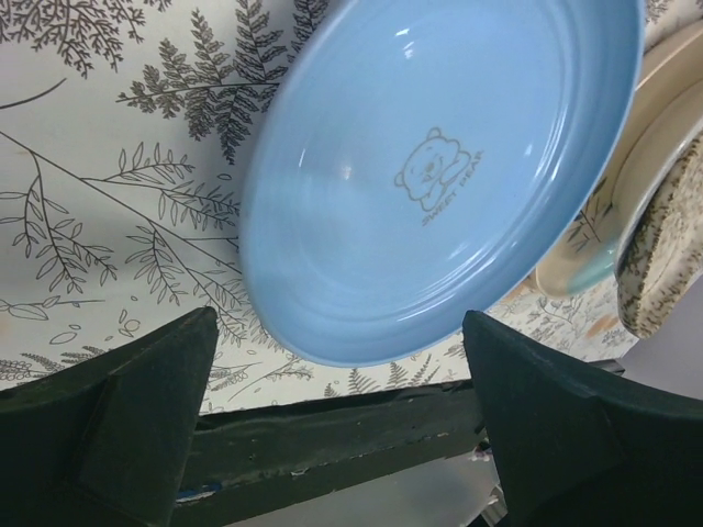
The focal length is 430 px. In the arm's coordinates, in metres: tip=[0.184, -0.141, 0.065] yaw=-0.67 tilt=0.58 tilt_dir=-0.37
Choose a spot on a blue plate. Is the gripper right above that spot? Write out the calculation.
Blue plate: pixel (437, 137)
Spot straight below the gripper: (288, 256)
Error right in the picture ~ 0.077 m
Error up in the picture ~ 0.032 m
Picture right, in the arm's axes = (cos(yaw), sin(yaw)) = (cos(-0.67), sin(-0.67)) = (0.784, -0.621)
Picture up, in the arm's axes = (-sin(yaw), cos(yaw)) = (0.621, 0.784)
Move = error right * picture right + error up * picture up = 0.077 * (0.784, -0.621) + 0.032 * (0.621, 0.784) = (0.080, -0.023) m
Goal = tip + move = (0.184, -0.141) + (0.080, -0.023) = (0.264, -0.164) m
Distance to move = sqrt(0.080**2 + (-0.023)**2) = 0.083 m
Lined up (within 0.02 m)? 0.083 >= 0.02, so no
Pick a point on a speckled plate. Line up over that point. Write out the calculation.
Speckled plate: pixel (672, 238)
Spot straight below the gripper: (288, 256)
Error right in the picture ~ 0.270 m
Error up in the picture ~ -0.068 m (measured in the arm's xy plane; from this camera angle, the point appears above the landing spot)
Picture right, in the arm's axes = (cos(yaw), sin(yaw)) = (cos(-0.67), sin(-0.67)) = (0.784, -0.621)
Picture up, in the arm's axes = (-sin(yaw), cos(yaw)) = (0.621, 0.784)
Move = error right * picture right + error up * picture up = 0.270 * (0.784, -0.621) + (-0.068) * (0.621, 0.784) = (0.169, -0.221) m
Goal = tip + move = (0.184, -0.141) + (0.169, -0.221) = (0.353, -0.362) m
Distance to move = sqrt(0.169**2 + (-0.221)**2) = 0.278 m
Lined up before the move (within 0.02 m)? 0.278 >= 0.02, so no
